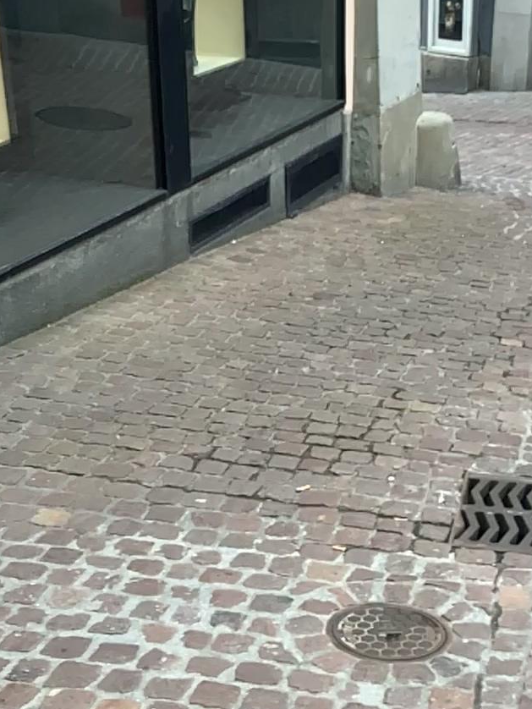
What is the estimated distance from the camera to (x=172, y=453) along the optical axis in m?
4.06

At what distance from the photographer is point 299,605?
3.20 metres

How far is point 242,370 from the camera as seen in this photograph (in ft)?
15.4

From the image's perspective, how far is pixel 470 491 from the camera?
12.6 ft

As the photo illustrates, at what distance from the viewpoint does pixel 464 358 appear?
16.0 feet

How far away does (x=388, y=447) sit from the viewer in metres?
4.13

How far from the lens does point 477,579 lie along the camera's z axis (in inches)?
131

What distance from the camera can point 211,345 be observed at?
194 inches

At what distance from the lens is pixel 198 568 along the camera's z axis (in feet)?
11.1
